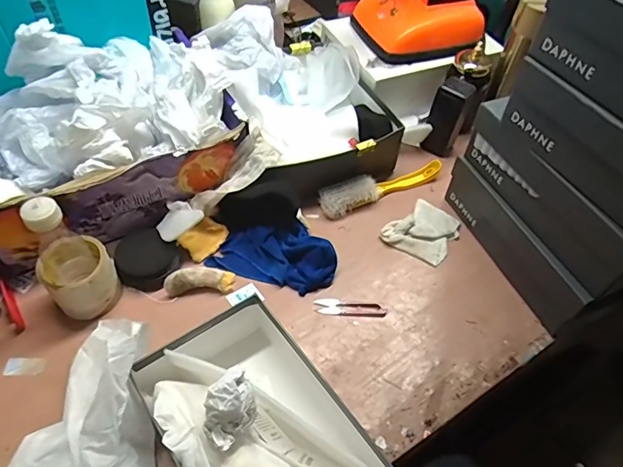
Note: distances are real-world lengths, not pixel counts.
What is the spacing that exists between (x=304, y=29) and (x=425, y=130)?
415mm

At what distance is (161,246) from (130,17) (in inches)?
15.08

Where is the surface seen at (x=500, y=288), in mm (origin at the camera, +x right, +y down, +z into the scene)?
(289, 85, 717)

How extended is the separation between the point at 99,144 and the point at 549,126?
58.1 centimetres

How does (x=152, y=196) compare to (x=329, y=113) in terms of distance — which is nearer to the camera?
(x=152, y=196)

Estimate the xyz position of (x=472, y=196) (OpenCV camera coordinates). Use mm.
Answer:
(256, -58, 757)

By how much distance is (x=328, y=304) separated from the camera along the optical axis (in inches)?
26.87

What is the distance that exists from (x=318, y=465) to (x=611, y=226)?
43.9 cm

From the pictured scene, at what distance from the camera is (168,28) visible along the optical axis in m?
0.83

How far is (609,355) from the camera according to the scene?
100.4cm

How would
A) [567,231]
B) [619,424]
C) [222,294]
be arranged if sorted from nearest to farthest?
1. [567,231]
2. [222,294]
3. [619,424]

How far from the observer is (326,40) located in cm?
97.3

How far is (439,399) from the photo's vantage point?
58.9 centimetres

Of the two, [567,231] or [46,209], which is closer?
[46,209]

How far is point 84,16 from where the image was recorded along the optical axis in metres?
0.74

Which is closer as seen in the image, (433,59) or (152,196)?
(152,196)

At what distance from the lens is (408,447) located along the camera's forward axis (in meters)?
0.56

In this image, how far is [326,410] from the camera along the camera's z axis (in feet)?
1.88

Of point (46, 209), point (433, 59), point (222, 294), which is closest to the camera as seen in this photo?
point (46, 209)

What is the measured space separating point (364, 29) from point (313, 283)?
52.8cm

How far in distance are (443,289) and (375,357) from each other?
6.46 inches

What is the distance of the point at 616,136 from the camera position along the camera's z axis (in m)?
0.52

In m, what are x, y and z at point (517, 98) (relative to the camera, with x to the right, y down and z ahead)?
(0.262, -0.170, 0.614)
